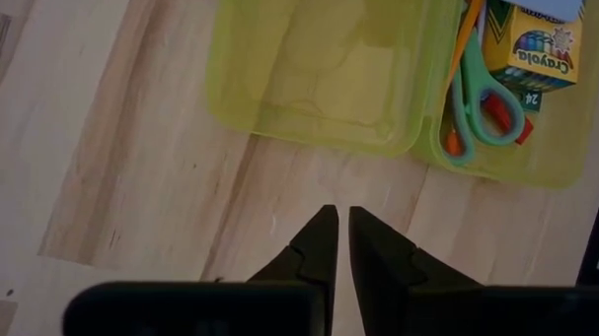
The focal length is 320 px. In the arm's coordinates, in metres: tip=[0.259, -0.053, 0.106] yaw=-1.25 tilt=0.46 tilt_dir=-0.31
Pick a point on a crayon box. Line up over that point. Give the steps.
Crayon box: pixel (538, 42)
Where the gripper would land: (287, 199)
Offset right in the picture ≈ 0.180 m
Offset up in the picture ≈ 0.114 m
Picture right, in the arm's axes = (cos(yaw), sin(yaw)) = (cos(-1.25), sin(-1.25)) = (0.315, -0.949)
Picture up, in the arm's axes = (-sin(yaw), cos(yaw)) = (0.949, 0.315)
Move = offset right · picture right + offset up · picture up = 0.180 · (0.315, -0.949) + 0.114 · (0.949, 0.315) = (0.165, -0.135) m
Goal = tip + move = (0.259, -0.053) + (0.165, -0.135) = (0.424, -0.188) m
Length of the move = √(0.165² + (-0.135)²) = 0.213 m
Lined up to begin with (within 0.02 m)? 0.213 ≥ 0.02, so no
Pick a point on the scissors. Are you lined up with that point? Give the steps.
Scissors: pixel (484, 106)
Where the gripper would land: (287, 199)
Offset right in the picture ≈ 0.156 m
Offset up in the picture ≈ 0.070 m
Picture right, in the arm's axes = (cos(yaw), sin(yaw)) = (cos(-1.25), sin(-1.25)) = (0.315, -0.949)
Picture up, in the arm's axes = (-sin(yaw), cos(yaw)) = (0.949, 0.315)
Move = offset right · picture right + offset up · picture up = 0.156 · (0.315, -0.949) + 0.070 · (0.949, 0.315) = (0.116, -0.126) m
Goal = tip + move = (0.259, -0.053) + (0.116, -0.126) = (0.375, -0.179) m
Length of the move = √(0.116² + (-0.126)²) = 0.171 m
Lined up (within 0.02 m)? 0.171 ≥ 0.02, so no
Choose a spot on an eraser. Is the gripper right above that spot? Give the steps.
Eraser: pixel (503, 114)
Where the gripper would land: (287, 199)
Offset right in the picture ≈ 0.167 m
Offset up in the picture ≈ 0.062 m
Picture right, in the arm's axes = (cos(yaw), sin(yaw)) = (cos(-1.25), sin(-1.25)) = (0.315, -0.949)
Picture up, in the arm's axes = (-sin(yaw), cos(yaw)) = (0.949, 0.315)
Move = offset right · picture right + offset up · picture up = 0.167 · (0.315, -0.949) + 0.062 · (0.949, 0.315) = (0.111, -0.139) m
Goal = tip + move = (0.259, -0.053) + (0.111, -0.139) = (0.370, -0.192) m
Length of the move = √(0.111² + (-0.139)²) = 0.178 m
Lined up (within 0.02 m)? 0.178 ≥ 0.02, so no
